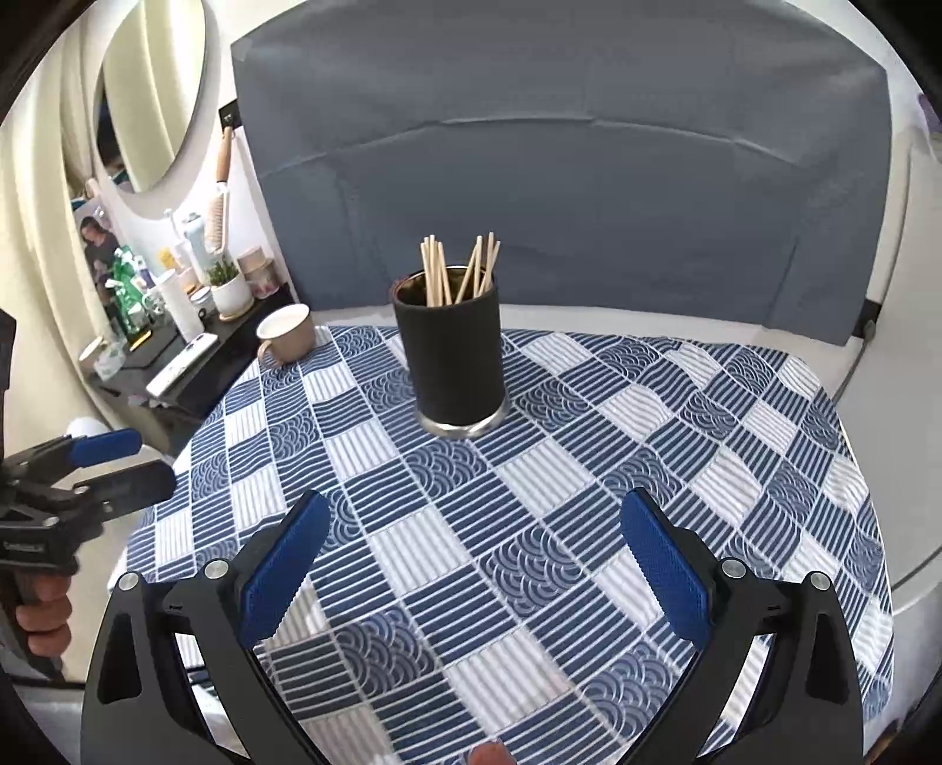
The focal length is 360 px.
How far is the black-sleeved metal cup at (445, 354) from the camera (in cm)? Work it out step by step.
Actual span ≈ 9.7 cm
Edge pixels: (406, 358), (501, 349)
Span in pixels = √((501 − 406)² + (358 − 349)²) = 95 px
Distance = focal length × actual span / span in pixels = 360 × 9.7 / 95 = 36.8 cm
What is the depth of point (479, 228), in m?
0.519
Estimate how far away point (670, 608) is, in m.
0.071
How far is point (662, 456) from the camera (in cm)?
35.4
